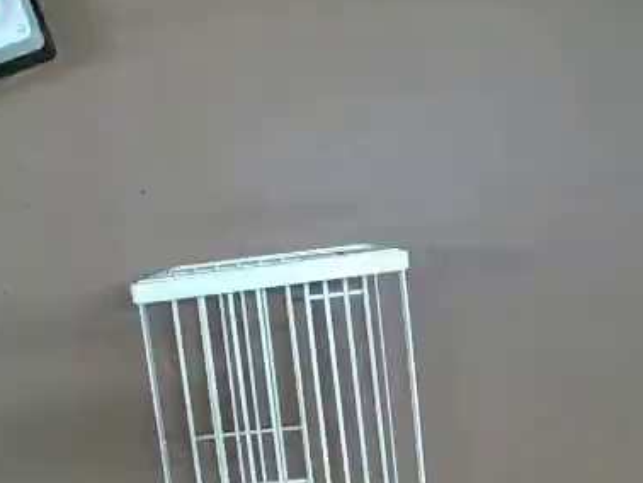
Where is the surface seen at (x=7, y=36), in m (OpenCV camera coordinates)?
(-0.243, -0.158, 0.510)

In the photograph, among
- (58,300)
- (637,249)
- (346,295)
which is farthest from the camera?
(637,249)

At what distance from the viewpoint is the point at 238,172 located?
1.927 feet

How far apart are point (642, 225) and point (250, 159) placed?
0.360 metres

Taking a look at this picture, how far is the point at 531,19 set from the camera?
0.605m

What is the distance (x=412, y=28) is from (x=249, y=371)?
337mm

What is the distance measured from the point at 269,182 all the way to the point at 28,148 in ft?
0.702

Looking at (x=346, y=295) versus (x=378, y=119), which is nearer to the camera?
(x=346, y=295)

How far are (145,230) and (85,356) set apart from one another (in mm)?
126

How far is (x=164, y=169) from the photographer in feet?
1.911

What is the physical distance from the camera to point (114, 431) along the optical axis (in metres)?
0.582

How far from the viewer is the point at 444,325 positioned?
0.603 metres

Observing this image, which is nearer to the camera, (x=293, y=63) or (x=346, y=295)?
(x=346, y=295)

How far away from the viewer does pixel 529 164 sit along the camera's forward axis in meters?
0.606

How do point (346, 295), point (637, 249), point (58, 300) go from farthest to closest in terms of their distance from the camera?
1. point (637, 249)
2. point (58, 300)
3. point (346, 295)

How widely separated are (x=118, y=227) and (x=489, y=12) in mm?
377

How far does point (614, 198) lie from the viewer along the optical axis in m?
0.612

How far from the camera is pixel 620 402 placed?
2.019 feet

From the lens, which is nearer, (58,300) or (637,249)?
(58,300)

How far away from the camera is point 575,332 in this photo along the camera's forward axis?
0.611 metres

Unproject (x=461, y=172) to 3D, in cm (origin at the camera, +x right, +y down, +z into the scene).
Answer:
(12.5, -6.1, 60.2)

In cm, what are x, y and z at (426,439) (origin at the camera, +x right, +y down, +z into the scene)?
(9.7, 18.4, 60.3)

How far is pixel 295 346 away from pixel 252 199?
0.135m
